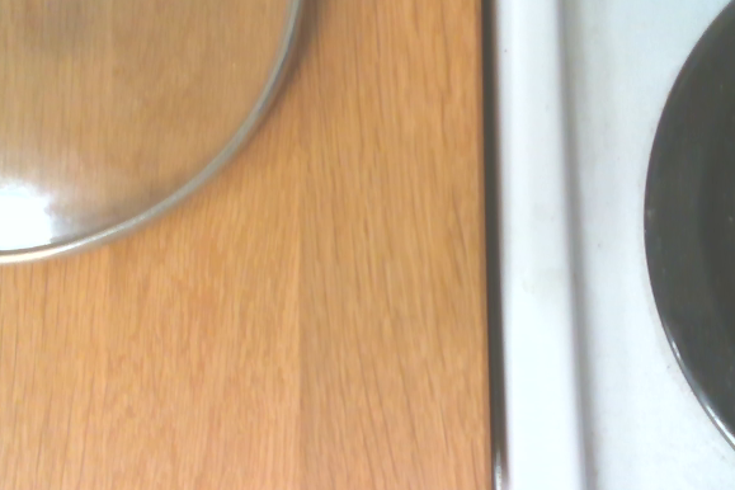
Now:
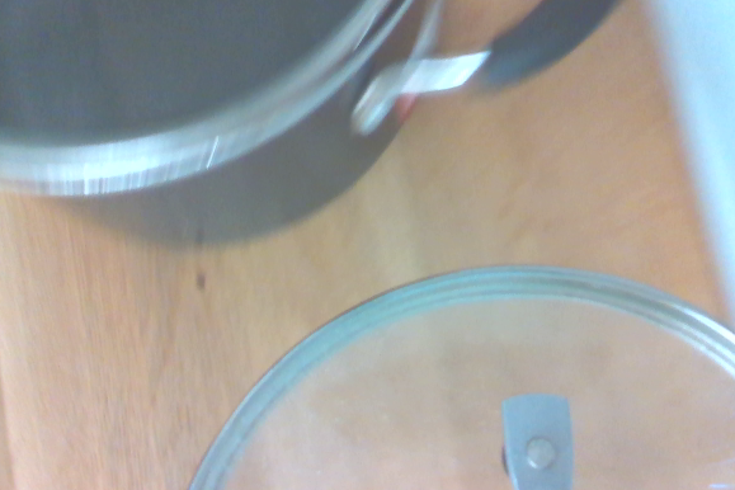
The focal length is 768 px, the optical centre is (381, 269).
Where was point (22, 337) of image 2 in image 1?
out of view
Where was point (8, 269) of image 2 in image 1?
out of view
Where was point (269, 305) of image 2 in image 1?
out of view
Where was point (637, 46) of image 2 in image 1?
out of view
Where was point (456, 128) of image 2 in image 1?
out of view
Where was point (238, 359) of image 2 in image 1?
out of view
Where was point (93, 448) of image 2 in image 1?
out of view
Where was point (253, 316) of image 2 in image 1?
out of view
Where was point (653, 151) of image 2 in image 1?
out of view
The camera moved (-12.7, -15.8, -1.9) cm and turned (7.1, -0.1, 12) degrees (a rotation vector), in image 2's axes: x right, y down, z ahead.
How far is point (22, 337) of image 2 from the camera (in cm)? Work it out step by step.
In image 1: out of view, so can't triangulate
Estimated depth: about 27.5 cm
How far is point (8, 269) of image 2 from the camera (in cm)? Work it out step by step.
In image 1: out of view, so can't triangulate
Estimated depth: about 28.0 cm
